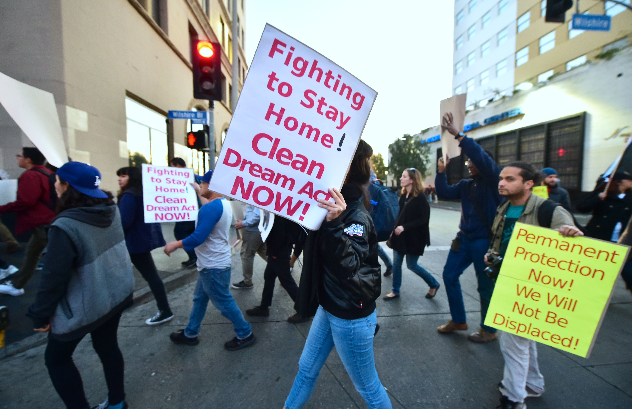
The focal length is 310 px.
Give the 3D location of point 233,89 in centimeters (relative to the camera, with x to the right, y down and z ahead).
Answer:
(-299, -416, 1124)

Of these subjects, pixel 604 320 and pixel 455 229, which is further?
pixel 455 229

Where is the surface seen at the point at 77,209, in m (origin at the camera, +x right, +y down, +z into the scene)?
(-1.57, 0.03, 2.05)

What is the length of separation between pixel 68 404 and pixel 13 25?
7.38m

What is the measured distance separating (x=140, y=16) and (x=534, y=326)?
11157 mm

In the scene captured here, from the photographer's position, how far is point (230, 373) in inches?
113

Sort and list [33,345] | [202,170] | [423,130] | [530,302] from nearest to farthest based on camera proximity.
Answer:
[530,302]
[33,345]
[202,170]
[423,130]

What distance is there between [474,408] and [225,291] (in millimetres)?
2403

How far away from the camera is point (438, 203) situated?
2711 centimetres

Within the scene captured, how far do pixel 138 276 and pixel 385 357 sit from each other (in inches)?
165

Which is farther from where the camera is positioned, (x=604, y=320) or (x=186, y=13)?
(x=186, y=13)

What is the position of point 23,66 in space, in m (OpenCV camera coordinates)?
(-5.66, -2.67, 6.03)

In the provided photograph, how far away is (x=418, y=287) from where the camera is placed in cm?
522

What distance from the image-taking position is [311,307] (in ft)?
6.35

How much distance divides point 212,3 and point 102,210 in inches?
724

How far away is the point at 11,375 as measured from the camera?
9.06ft

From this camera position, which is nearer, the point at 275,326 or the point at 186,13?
the point at 275,326

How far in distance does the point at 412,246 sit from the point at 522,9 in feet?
99.1

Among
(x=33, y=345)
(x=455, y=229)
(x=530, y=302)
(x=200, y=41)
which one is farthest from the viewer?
(x=455, y=229)

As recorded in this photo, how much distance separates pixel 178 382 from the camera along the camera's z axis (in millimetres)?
2717

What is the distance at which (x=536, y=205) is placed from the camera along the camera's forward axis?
2535 millimetres

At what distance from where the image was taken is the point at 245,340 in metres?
3.32

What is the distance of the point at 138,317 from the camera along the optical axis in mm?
3969
